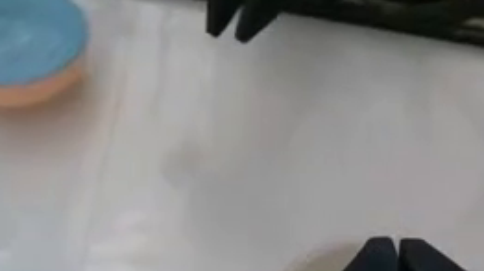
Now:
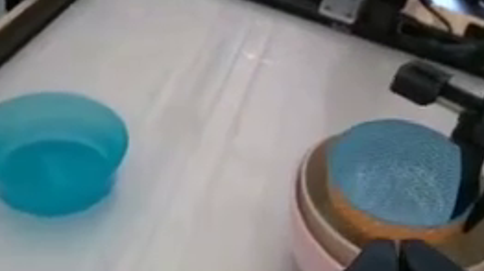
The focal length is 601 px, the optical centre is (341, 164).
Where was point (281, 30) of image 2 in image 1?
[189, 26]
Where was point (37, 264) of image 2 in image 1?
out of view
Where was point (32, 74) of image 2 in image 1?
out of view
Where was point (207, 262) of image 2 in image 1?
out of view
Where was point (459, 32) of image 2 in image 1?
out of view
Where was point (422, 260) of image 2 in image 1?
on the gripper
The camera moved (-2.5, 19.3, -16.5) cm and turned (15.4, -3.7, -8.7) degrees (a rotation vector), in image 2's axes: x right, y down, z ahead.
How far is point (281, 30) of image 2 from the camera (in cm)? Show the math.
In image 1: (189, 26)
Lens distortion: small
Without the rotation = (189, 26) rotated by (-15.4, 3.7, 8.7) degrees = (243, 173)
Parallax in y = 173 − 30 = 143 px
Pixels from centre = 173 − 164 = 9 px
Depth = (focal length × move down − pixels from centre × move ahead) ÷ parallax = (601 × 19.3 − 9 × (-16.5)) ÷ 143 = (11599.3 − (-148.5)) ÷ 143 = 11747.8 ÷ 143 = 82.2 cm
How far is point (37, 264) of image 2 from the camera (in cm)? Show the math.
In image 1: out of view, so can't triangulate
Depth ≈ 45.6 cm
